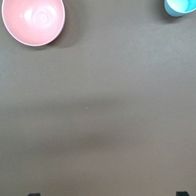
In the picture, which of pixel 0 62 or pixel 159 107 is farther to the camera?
pixel 0 62

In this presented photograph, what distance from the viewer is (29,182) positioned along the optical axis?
619mm

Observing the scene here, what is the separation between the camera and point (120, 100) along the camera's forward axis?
0.557 meters

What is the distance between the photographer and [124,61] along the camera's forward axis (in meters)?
0.545

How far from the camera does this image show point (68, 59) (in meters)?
0.563

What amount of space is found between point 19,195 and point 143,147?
0.360m

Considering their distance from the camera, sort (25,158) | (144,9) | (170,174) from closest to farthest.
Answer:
(144,9) < (170,174) < (25,158)

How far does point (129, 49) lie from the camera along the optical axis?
540 millimetres

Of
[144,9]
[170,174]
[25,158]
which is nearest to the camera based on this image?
[144,9]

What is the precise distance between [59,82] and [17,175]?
276 mm

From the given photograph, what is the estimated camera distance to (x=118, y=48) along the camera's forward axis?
543mm

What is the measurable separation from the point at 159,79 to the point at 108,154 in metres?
0.227

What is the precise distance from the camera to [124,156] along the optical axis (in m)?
0.574

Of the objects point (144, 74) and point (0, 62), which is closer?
point (144, 74)

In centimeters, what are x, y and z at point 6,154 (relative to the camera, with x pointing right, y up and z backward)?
(-23.6, -14.8, -61.7)

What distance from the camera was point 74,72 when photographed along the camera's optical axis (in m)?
0.565

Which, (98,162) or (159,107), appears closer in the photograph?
(159,107)

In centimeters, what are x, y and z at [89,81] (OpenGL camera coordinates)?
(-1.9, 4.0, -56.2)

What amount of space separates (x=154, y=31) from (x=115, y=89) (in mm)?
163

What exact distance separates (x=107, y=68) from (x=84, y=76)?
0.194 ft

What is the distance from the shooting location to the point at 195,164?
551 millimetres

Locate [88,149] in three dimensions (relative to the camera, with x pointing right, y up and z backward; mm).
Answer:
(-23, -131, -584)

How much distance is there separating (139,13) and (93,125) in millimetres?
287
